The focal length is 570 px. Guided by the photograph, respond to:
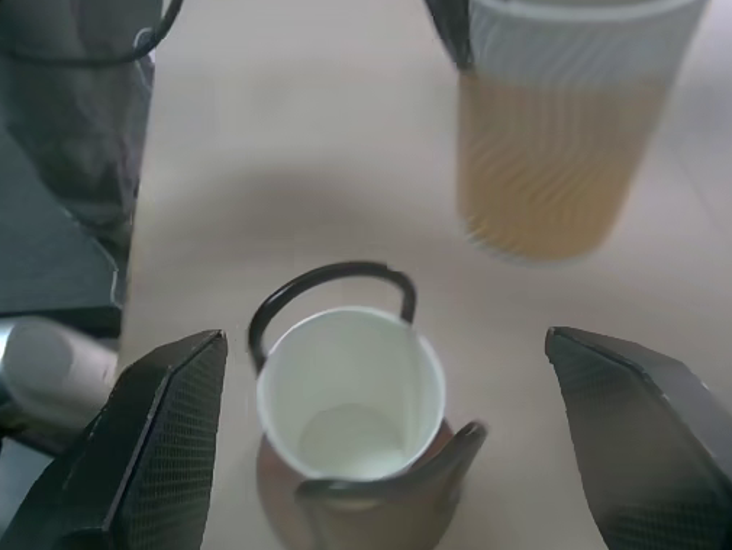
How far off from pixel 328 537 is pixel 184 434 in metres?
0.212

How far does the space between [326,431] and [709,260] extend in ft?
0.876

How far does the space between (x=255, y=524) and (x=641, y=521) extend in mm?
236

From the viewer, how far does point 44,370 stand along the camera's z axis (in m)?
0.429

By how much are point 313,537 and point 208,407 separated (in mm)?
202

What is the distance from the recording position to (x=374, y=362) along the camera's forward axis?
0.883ft

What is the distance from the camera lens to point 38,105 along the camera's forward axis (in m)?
0.894

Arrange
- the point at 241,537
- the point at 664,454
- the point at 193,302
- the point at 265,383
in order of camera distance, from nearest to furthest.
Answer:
the point at 664,454
the point at 265,383
the point at 241,537
the point at 193,302

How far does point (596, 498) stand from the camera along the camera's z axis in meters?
0.086

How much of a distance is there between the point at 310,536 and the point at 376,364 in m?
0.086

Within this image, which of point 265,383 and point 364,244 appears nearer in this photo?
point 265,383

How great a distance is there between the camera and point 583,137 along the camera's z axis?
16.2 centimetres

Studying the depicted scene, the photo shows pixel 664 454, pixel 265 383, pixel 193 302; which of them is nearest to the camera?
pixel 664 454

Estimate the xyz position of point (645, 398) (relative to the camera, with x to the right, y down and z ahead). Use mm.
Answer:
(35, 16, 74)

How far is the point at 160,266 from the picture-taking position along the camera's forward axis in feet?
1.182

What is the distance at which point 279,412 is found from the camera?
0.239m

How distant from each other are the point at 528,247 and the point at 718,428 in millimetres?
128

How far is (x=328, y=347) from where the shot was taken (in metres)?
0.258

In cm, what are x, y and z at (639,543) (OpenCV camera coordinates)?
(3.5, 3.5, 7.5)

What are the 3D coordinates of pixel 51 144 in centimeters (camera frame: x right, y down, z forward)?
(-53.8, -22.3, 96.0)

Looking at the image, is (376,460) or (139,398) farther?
(376,460)

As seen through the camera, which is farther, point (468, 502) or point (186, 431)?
point (468, 502)

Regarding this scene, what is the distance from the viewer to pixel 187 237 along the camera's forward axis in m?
0.374
